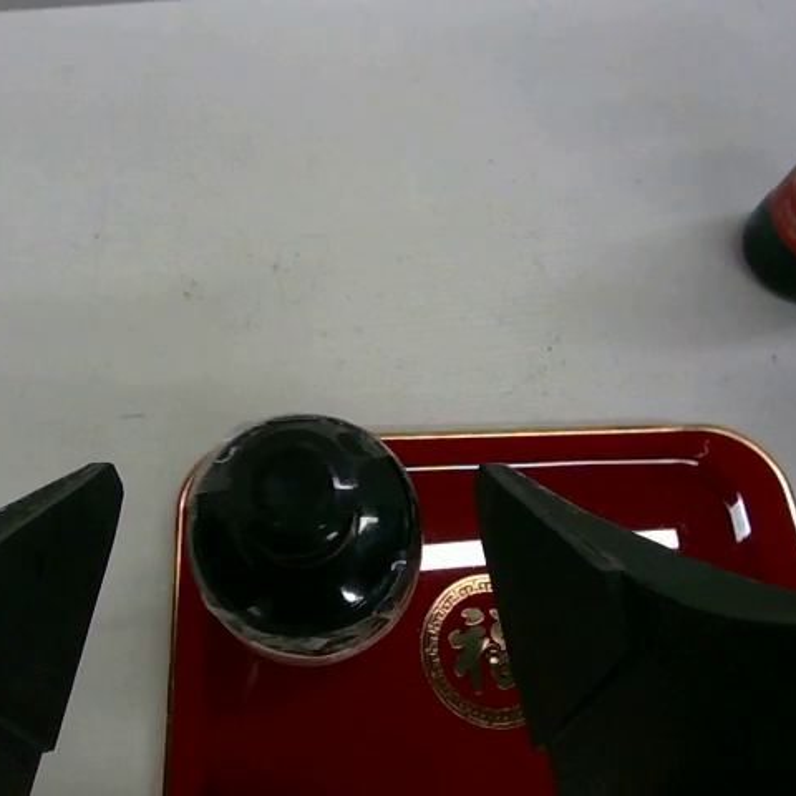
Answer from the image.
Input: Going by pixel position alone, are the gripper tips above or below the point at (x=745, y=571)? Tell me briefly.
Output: The gripper tips appear above the point at (x=745, y=571) in the picture.
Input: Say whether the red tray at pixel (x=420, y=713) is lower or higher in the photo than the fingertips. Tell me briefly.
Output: In the photo, the red tray at pixel (x=420, y=713) appears lower than the fingertips.
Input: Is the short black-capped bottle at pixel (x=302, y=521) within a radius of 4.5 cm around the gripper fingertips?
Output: Yep.
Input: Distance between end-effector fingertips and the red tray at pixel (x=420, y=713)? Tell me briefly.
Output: Around 14.0 cm, I'd say.
